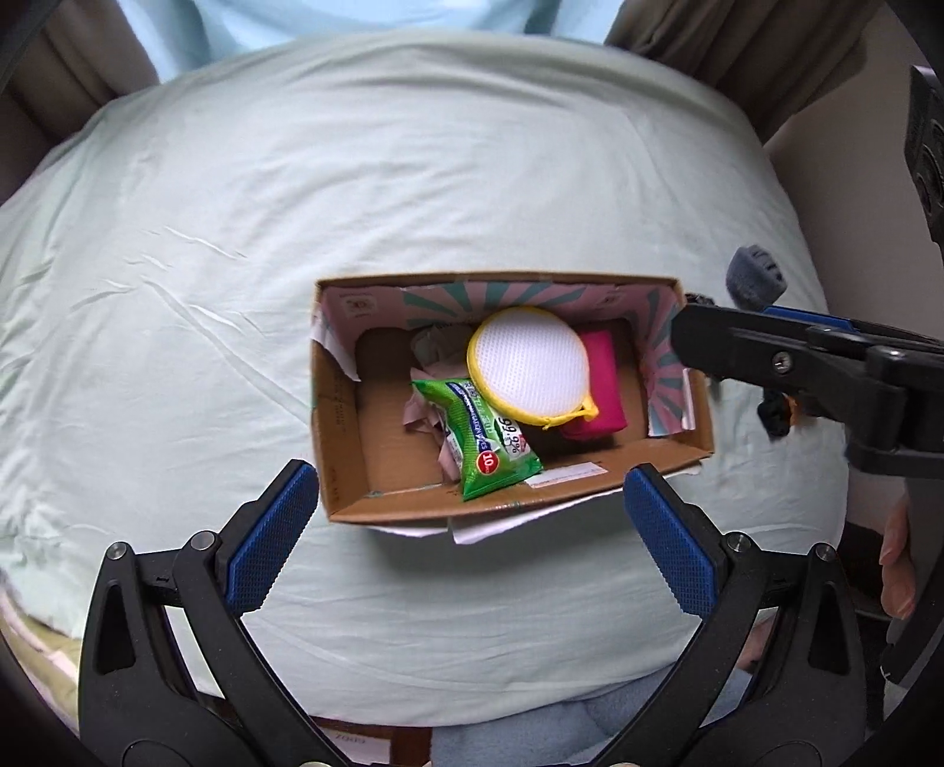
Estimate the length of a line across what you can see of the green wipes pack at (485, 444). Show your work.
Real size ≈ 8.9 cm
Opposite edges: (457, 379), (504, 486)
Apparent size = √((504 - 457)² + (486 - 379)²) = 117 px
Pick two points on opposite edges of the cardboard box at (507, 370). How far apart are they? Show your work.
Real size ≈ 17.3 cm
Opposite edges: (499, 273), (519, 511)
Apparent size = √((519 - 499)² + (511 - 273)²) = 239 px
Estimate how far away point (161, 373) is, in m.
0.298
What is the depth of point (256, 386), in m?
0.313
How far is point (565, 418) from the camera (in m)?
0.268
